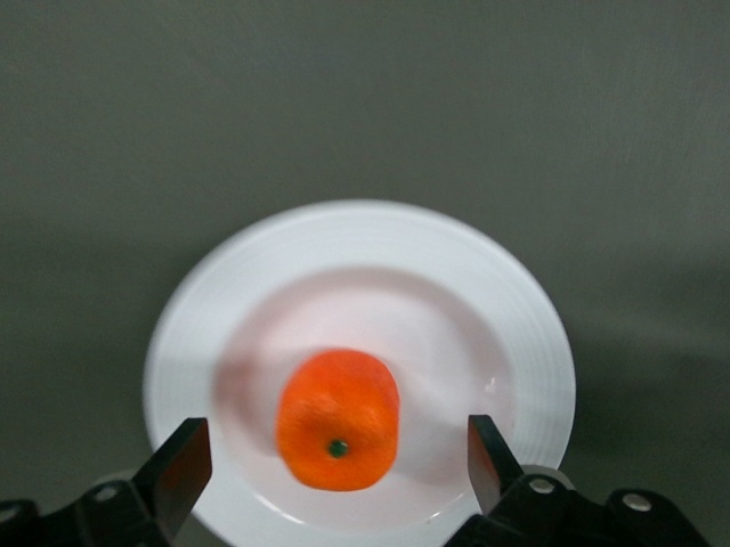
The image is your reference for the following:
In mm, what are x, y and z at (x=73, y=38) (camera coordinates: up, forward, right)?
(118, 215, -144)

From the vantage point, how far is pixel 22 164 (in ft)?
0.754

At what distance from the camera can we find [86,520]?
0.313 feet

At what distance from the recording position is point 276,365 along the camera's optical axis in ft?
0.813

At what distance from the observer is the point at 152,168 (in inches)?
9.12

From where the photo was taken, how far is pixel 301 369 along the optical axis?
23.5 centimetres

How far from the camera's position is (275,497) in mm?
261

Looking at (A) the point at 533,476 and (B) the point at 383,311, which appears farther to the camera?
(B) the point at 383,311

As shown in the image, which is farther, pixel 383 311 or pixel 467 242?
pixel 383 311

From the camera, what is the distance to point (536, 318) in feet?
0.766

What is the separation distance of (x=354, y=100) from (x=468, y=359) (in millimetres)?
153

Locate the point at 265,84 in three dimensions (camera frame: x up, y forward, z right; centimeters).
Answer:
(9.8, 22.2, -5.2)

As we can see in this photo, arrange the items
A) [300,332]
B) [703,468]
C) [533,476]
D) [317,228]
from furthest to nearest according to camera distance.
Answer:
[703,468]
[300,332]
[317,228]
[533,476]

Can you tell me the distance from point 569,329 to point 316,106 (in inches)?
7.50

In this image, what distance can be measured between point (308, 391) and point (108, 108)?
0.175m

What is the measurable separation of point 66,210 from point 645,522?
278mm

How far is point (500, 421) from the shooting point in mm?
254

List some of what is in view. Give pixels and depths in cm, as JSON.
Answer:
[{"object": "shallow pale round plate", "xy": [518, 331], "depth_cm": 23.6}, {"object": "small round bright-orange fruit", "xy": [338, 419], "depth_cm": 20.0}]
